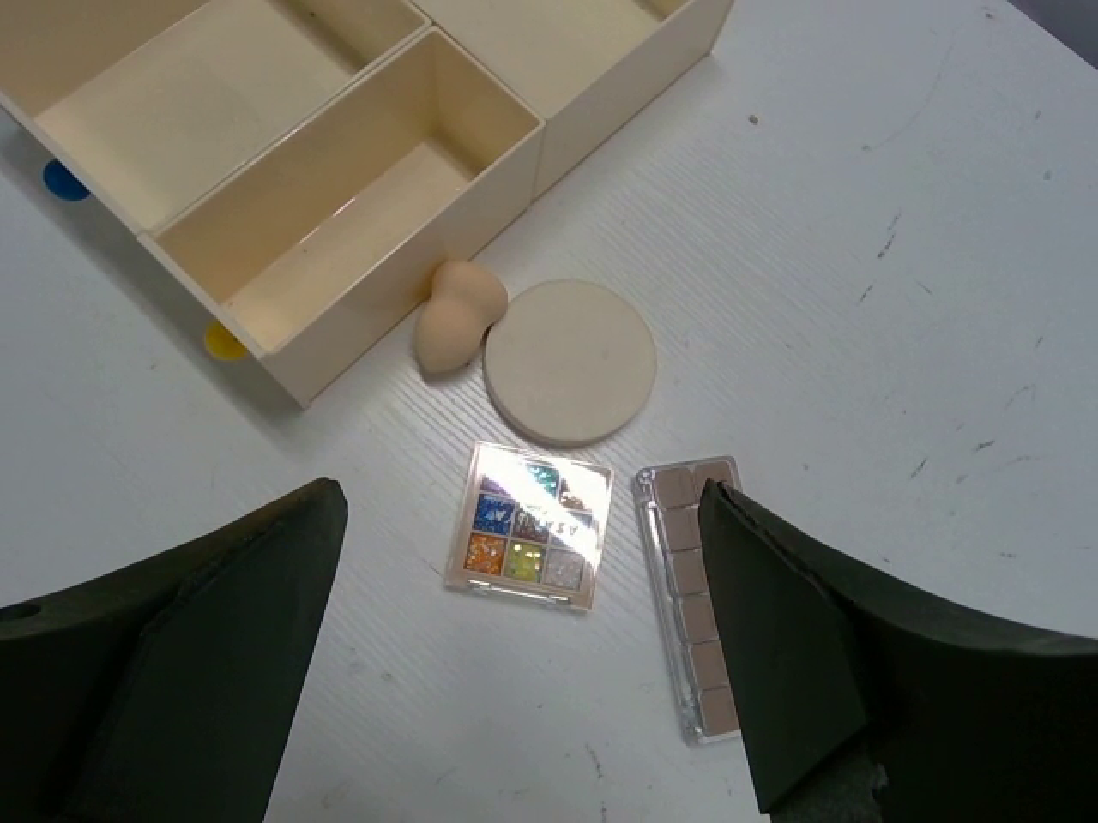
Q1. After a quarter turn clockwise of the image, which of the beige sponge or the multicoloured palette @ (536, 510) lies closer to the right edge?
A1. the beige sponge

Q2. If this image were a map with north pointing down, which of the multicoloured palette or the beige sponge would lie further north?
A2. the multicoloured palette

